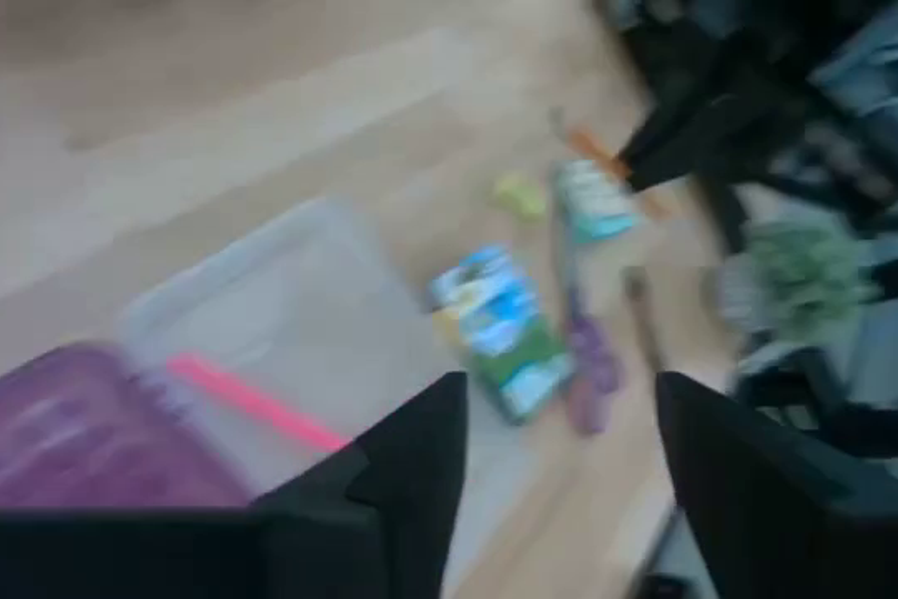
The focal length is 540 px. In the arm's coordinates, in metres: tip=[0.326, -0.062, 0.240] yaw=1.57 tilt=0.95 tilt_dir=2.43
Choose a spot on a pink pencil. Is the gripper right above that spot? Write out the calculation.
Pink pencil: pixel (258, 405)
Going straight down, the gripper lands at: (230, 449)
Error right in the image: about 0.010 m
Error up in the image: about 0.024 m
Image right, in the arm's axes = (cos(yaw), sin(yaw)) = (cos(1.57), sin(1.57)) = (0.001, 1.000)
Image up, in the arm's axes = (-sin(yaw), cos(yaw)) = (-1.000, 0.001)
Move = error right * image right + error up * image up = 0.010 * (0.001, 1.000) + 0.024 * (-1.000, 0.001) = (-0.024, 0.010) m
Goal = tip + move = (0.326, -0.062) + (-0.024, 0.010) = (0.302, -0.052) m
Length of the move = sqrt((-0.024)^2 + 0.010^2) = 0.026 m
Lined up (within 0.02 m)? 0.026 >= 0.02, so no
